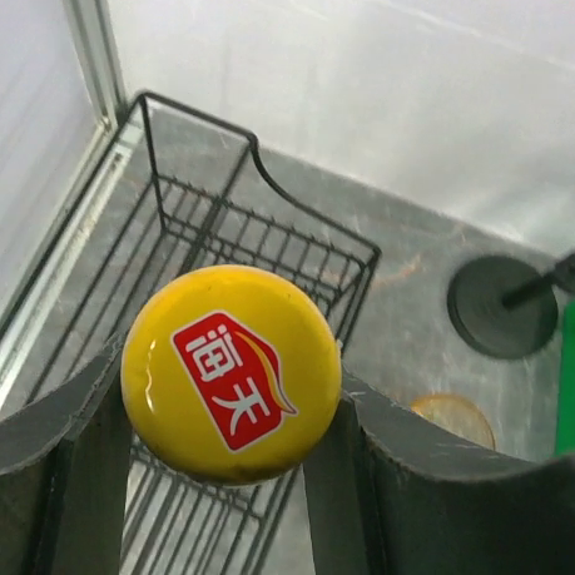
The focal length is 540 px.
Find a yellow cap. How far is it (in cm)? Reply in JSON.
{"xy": [231, 355], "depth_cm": 8.2}
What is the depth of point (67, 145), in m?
0.610
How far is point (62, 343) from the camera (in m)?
0.545
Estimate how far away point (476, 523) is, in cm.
5.0
